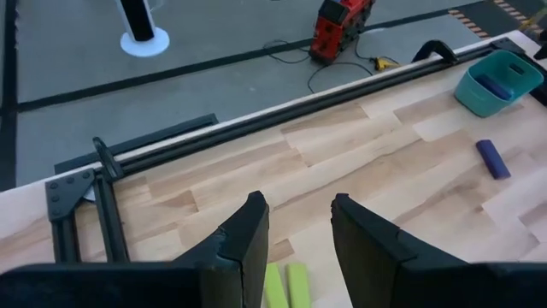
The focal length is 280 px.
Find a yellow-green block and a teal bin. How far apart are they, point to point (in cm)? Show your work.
Yellow-green block: at (297, 272), depth: about 36.3 cm
Teal bin: at (500, 78), depth: about 61.8 cm
Difference across the image: about 58.1 cm
Depth difference = 61.8 - 36.3 = 25.5 cm
Distance = sqrt(difference across the image^2 + depth difference^2) = sqrt(58.1^2 + 25.5^2) = 63.4 cm
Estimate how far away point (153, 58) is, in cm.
171.7
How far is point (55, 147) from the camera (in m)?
1.351
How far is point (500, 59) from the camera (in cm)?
60.1
